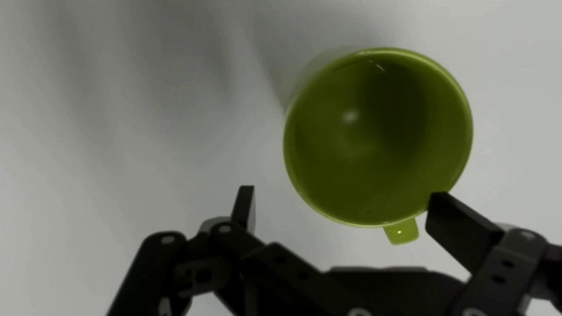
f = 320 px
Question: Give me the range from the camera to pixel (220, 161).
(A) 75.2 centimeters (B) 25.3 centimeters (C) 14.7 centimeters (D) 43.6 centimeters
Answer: (B)

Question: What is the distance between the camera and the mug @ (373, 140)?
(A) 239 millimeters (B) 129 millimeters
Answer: (A)

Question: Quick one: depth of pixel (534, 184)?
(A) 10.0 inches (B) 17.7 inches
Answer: (A)

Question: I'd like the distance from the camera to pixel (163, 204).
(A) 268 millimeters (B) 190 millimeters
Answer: (A)

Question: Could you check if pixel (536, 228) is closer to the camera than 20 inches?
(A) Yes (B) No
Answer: (A)

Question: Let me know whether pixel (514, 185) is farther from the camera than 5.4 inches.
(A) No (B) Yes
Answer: (B)

